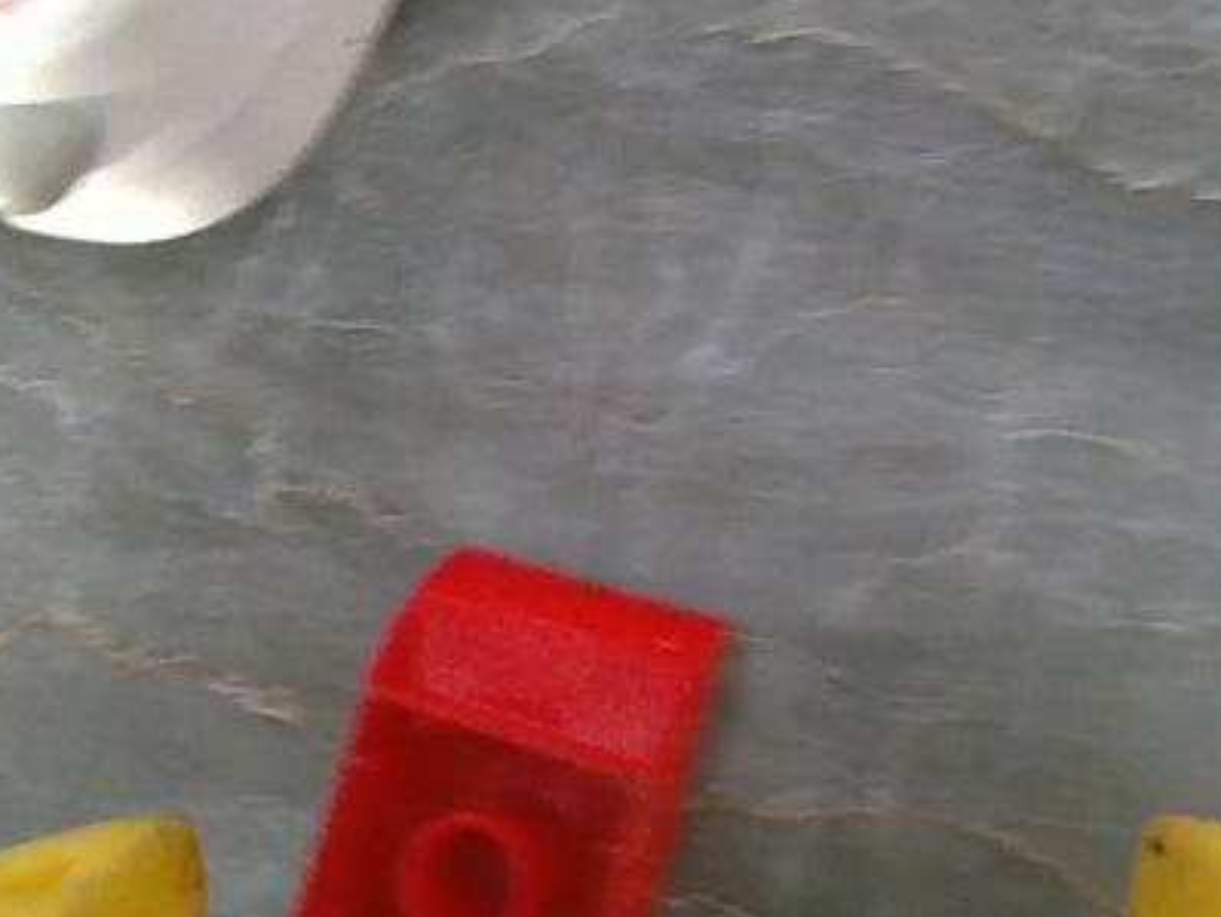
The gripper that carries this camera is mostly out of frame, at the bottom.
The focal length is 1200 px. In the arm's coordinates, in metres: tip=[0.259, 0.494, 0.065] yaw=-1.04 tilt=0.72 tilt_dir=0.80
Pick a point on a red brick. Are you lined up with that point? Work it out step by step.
Red brick: at (483, 878)
Going straight down, the gripper lands at: (752, 827)
Gap right in the image ≈ -0.025 m
Gap up in the image ≈ -0.004 m
Image right, in the arm's axes = (cos(yaw), sin(yaw)) = (cos(-1.04), sin(-1.04)) = (0.506, -0.862)
Image up, in the arm's axes = (-sin(yaw), cos(yaw)) = (0.862, 0.506)
Move = gap right × image right + gap up × image up = -0.025 × (0.506, -0.862) + (-0.004) × (0.862, 0.506) = (-0.016, 0.020) m
Target = tip + move = (0.259, 0.494) + (-0.016, 0.020) = (0.243, 0.514) m
Distance to move = √((-0.016)² + 0.020²) = 0.026 m
Lined up (within 0.02 m)? 0.026 ≥ 0.02, so no
